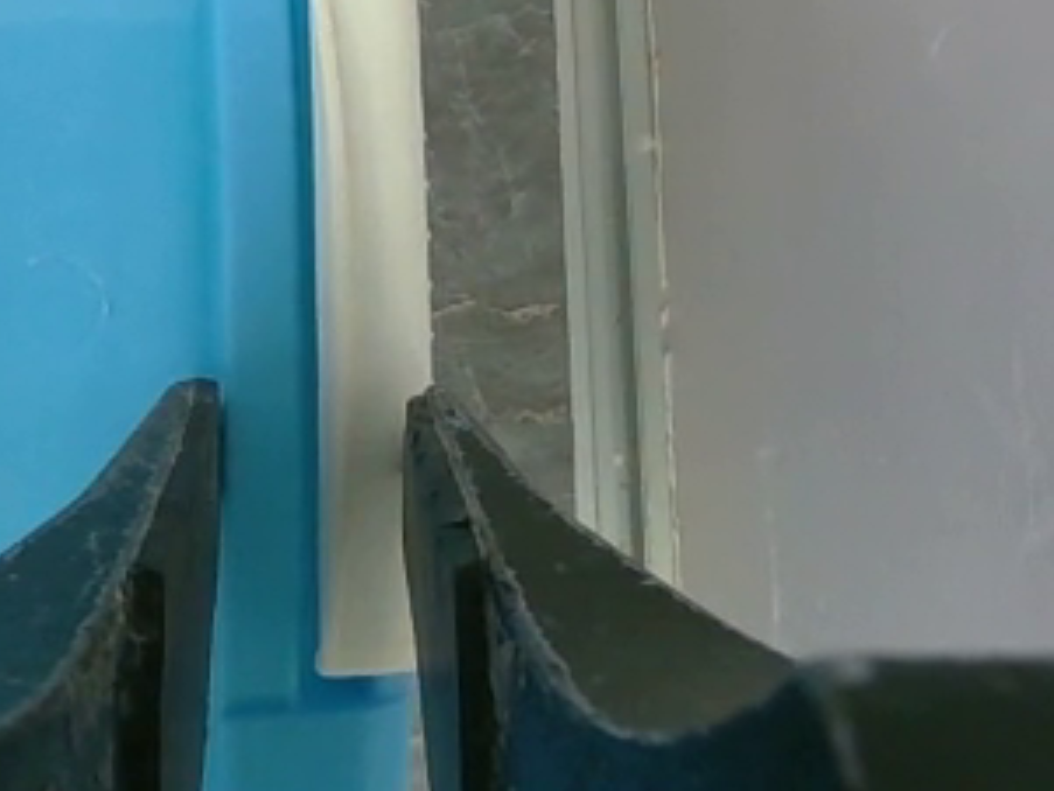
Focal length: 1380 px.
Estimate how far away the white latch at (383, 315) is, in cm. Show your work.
True span ≈ 1.3 cm
Endpoints: (318, 316), (434, 315)
Span in the image = √((434 - 318)² + (316 - 315)²) = 116 px
Depth = focal length · true span / span in the image = 1380 · 1.3 / 116 = 15.5 cm
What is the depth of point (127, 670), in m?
0.08
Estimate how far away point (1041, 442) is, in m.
0.28
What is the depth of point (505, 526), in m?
0.10
